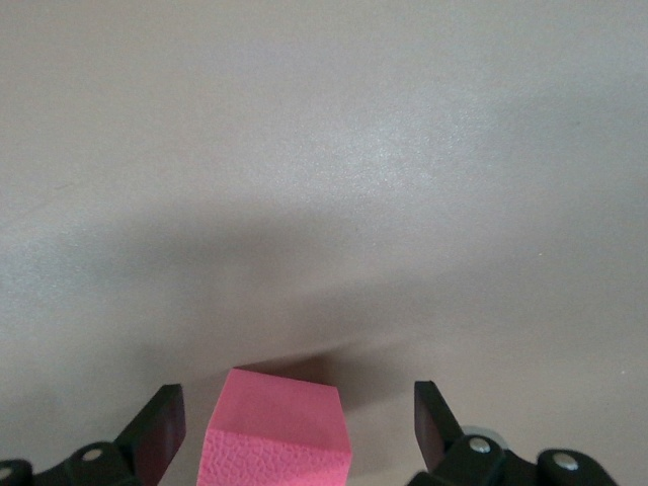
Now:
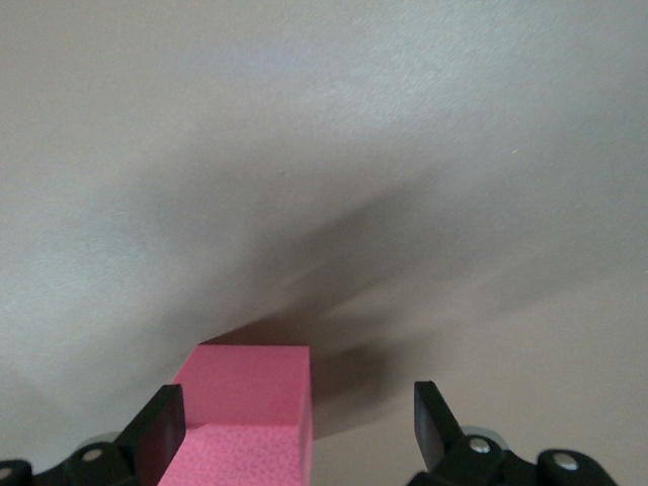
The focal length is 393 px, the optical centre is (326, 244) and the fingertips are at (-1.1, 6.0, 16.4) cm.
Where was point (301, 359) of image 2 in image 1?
[331, 396]
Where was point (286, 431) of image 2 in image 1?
[328, 455]
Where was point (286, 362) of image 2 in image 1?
[317, 396]
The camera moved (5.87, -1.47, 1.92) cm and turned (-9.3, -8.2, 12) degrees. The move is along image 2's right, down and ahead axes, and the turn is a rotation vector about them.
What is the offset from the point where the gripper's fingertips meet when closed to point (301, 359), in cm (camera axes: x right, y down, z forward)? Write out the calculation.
Match in image 1: (331, 396)
Lens distortion: small
Corrected for the turn = (331, 396) rotated by (9.3, 8.2, -12) degrees = (410, 319)
Disparity in x = 410 - 301 = 109 px
Pixels from centre = 410 - 326 = 84 px
Depth = (focal length * move right - pixels from centre * move ahead) / disparity = (393 * 5.87 - 84 * 1.92) / 109 = (2306.91 - 161.28) / 109 = 2145.63 / 109 = 19.7 cm
Right of the camera = (x - centre x) * depth / focal length = (301 - 326) * 19.7 / 393 = -1.3 cm
Down from the camera = (y - centre y) * depth / focal length = (359 - 244) * 19.7 / 393 = 5.8 cm
From the fingertips = (right, down, depth) - fingertips = (-1.3, 5.8, 19.7) - (-1.1, 6.0, 16.4) = (-0.2, -0.2, 3.3) cm
Between the fingers? no
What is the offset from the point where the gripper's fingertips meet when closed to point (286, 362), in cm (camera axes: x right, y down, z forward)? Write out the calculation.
Match in image 1: (317, 396)
Lens distortion: small
Corrected for the turn = (317, 396) rotated by (9.3, 8.2, -12) degrees = (397, 321)
Disparity in x = 397 - 286 = 111 px
Pixels from centre = 397 - 326 = 71 px
Depth = (focal length * move right - pixels from centre * move ahead) / disparity = (393 * 5.87 - 71 * 1.92) / 111 = (2306.91 - 136.32) / 111 = 2170.59 / 111 = 19.6 cm
Right of the camera = (x - centre x) * depth / focal length = (286 - 326) * 19.6 / 393 = -2.0 cm
Down from the camera = (y - centre y) * depth / focal length = (362 - 244) * 19.6 / 393 = 5.9 cm
From the fingertips = (right, down, depth) - fingertips = (-2.0, 5.9, 19.6) - (-1.1, 6.0, 16.4) = (-0.9, -0.1, 3.2) cm
Between the fingers? no
